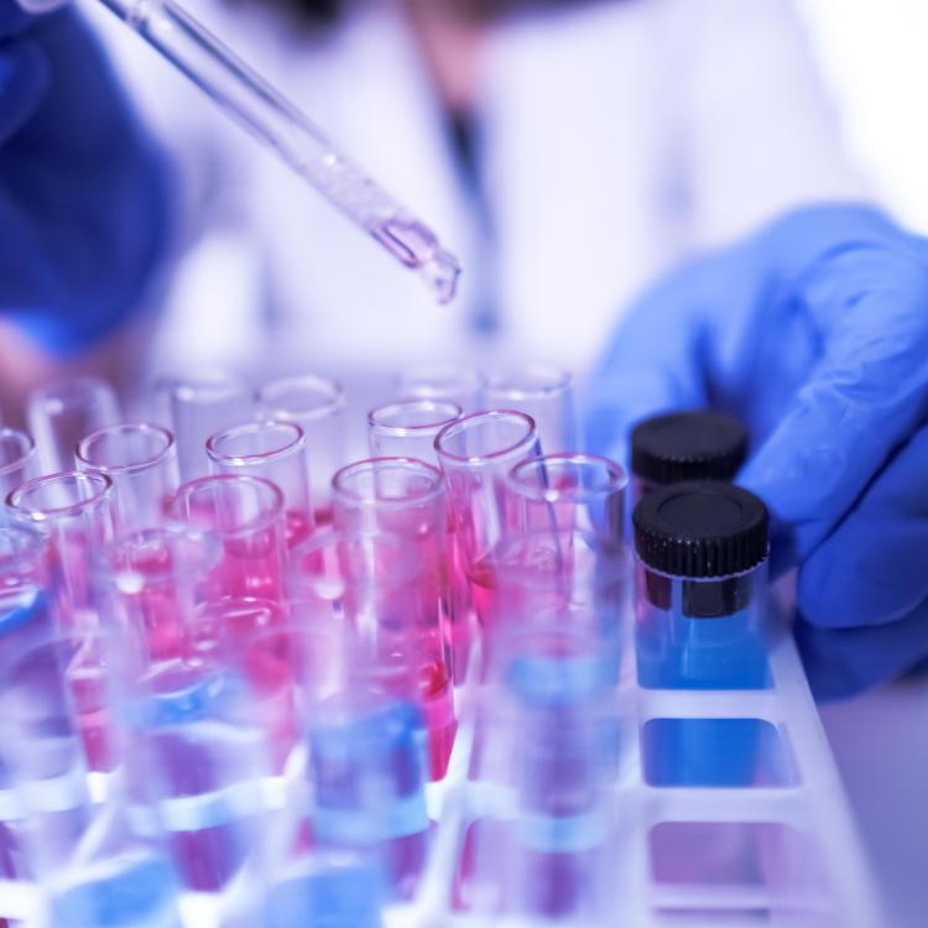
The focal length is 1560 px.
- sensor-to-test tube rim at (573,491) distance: 8in
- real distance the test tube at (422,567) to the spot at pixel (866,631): 3in
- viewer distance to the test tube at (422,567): 8in
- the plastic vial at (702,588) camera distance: 8in
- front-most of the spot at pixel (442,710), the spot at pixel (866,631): the spot at pixel (442,710)
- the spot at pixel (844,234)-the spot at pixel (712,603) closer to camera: the spot at pixel (712,603)
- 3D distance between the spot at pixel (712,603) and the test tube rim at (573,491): 1in
